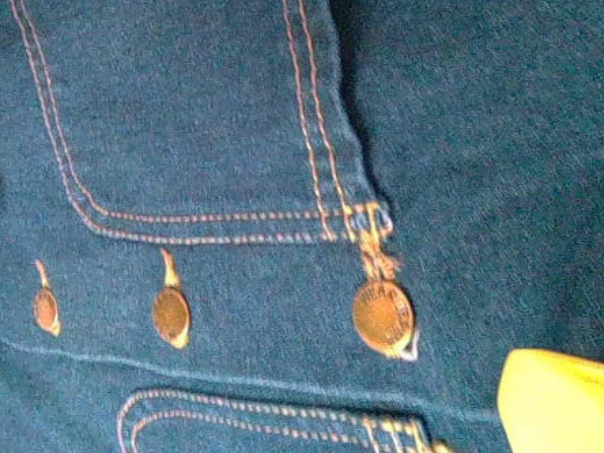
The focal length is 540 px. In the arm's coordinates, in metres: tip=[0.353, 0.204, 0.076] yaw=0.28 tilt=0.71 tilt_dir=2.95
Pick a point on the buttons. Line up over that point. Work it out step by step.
Buttons: at (382, 317)
Where the gripper would land: (362, 292)
Error right in the picture ≈ 0.006 m
Error up in the picture ≈ -0.006 m
Picture right, in the arm's axes = (cos(yaw), sin(yaw)) = (cos(0.28), sin(0.28)) = (0.961, 0.276)
Picture up, in the arm's axes = (-sin(yaw), cos(yaw)) = (-0.276, 0.961)
Move = error right · picture right + error up · picture up = 0.006 · (0.961, 0.276) + (-0.006) · (-0.276, 0.961) = (0.007, -0.004) m
New position = tip + move = (0.353, 0.204) + (0.007, -0.004) = (0.360, 0.200) m
Length of the move = √(0.007² + (-0.004)²) = 0.008 m
Lined up to begin with (within 0.02 m)? 0.008 < 0.02, so yes
